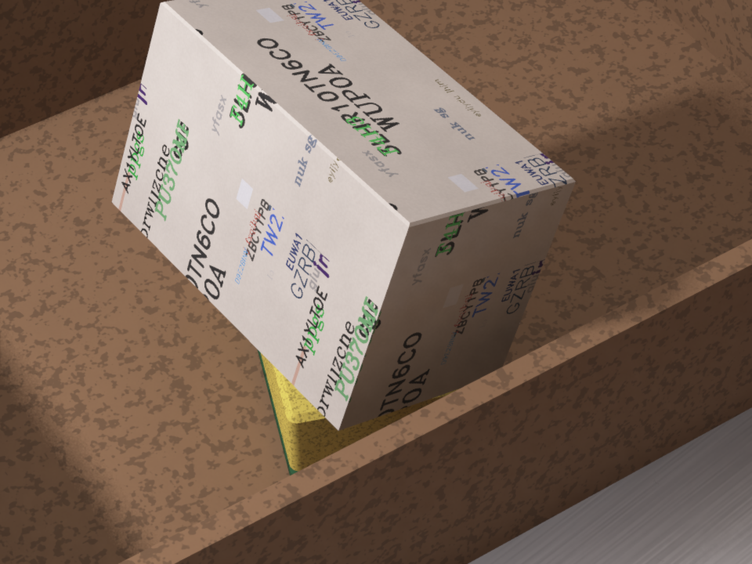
The spot at pixel (x=420, y=371) appears at a camera distance of 628 mm.
Weighing the spot at pixel (x=407, y=250) against the spot at pixel (x=528, y=319) for camera distance, the nearer is the spot at pixel (x=407, y=250).
Looking through the camera, the box at (x=337, y=198) is about 595 mm away.
Checking the spot at pixel (x=170, y=36) against the spot at pixel (x=98, y=175), the farther from the camera turns out to be the spot at pixel (x=98, y=175).
